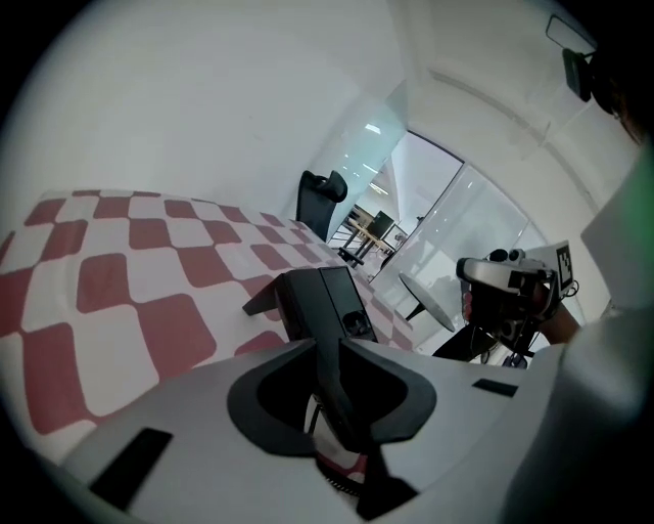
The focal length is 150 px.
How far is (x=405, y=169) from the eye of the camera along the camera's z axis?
7.804 ft

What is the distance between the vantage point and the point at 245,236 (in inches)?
12.14

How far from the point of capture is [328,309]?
14.3cm

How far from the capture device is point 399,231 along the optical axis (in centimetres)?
295.6

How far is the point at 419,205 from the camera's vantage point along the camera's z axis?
255.2 centimetres

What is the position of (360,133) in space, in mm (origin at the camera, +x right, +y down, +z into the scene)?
(309, -1219, 1147)

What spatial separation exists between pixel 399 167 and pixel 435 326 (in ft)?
9.167

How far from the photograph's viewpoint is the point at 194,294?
0.149 meters

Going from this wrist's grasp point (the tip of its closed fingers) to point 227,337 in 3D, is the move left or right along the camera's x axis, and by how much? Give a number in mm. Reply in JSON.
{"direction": "left", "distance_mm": 113}

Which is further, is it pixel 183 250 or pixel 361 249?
pixel 361 249

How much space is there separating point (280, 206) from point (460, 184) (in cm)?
203.9

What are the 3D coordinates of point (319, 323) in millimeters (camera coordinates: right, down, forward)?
(-6, 49, 127)

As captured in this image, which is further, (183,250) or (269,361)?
(183,250)

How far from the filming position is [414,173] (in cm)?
223.3

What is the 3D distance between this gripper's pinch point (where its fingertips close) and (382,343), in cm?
24.0

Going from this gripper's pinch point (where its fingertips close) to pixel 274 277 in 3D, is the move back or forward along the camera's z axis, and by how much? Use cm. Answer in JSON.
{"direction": "forward", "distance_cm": 15.5}

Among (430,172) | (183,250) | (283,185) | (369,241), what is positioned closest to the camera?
(183,250)

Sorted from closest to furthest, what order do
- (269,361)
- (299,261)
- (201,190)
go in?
1. (269,361)
2. (299,261)
3. (201,190)

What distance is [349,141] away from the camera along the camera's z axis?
1155 mm

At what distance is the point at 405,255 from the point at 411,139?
1.621 metres

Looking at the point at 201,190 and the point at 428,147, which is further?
the point at 428,147

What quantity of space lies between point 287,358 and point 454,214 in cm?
219.6

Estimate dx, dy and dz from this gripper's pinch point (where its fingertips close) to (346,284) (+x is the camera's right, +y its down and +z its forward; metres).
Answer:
(0.018, -0.031, 0.086)

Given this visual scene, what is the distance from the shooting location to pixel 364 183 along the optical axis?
1829mm

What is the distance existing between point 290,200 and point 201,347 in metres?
1.300

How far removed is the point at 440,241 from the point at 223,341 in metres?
2.144

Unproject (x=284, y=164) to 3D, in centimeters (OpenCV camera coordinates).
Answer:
(-29.1, -71.1, 94.4)
